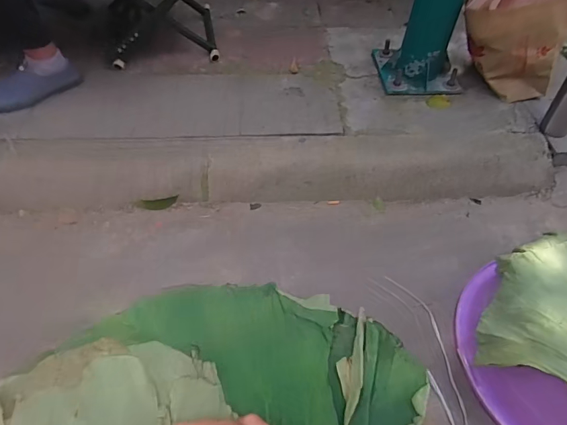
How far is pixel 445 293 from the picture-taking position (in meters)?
0.956

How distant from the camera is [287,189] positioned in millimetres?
1141

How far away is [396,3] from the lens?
5.548 feet

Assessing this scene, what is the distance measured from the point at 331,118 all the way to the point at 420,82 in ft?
1.095

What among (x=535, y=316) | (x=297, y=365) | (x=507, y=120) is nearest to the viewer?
(x=297, y=365)

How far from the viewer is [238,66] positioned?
1.380 m

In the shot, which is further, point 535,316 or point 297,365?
point 535,316

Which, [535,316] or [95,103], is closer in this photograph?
[535,316]

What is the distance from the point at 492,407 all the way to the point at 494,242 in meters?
0.451

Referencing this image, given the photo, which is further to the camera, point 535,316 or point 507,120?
point 507,120

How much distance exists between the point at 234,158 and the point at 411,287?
1.846ft

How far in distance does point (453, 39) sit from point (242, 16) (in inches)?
32.04

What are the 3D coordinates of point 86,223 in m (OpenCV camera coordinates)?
(-0.495, 0.028, 1.092)

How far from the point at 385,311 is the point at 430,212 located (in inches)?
13.91

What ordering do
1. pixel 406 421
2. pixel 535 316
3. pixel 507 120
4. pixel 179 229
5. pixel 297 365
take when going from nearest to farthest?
1. pixel 406 421
2. pixel 297 365
3. pixel 535 316
4. pixel 179 229
5. pixel 507 120

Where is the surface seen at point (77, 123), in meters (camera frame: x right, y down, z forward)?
(-0.556, -0.243, 1.164)

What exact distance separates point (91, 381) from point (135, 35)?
117.3 centimetres

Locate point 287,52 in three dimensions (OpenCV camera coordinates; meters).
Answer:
(0.014, -0.563, 1.463)

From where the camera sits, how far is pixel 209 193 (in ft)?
3.719

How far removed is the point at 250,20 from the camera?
159.6cm

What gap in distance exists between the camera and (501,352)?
0.731m

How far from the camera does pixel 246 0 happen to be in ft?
5.465

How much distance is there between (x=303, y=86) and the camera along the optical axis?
1330 millimetres
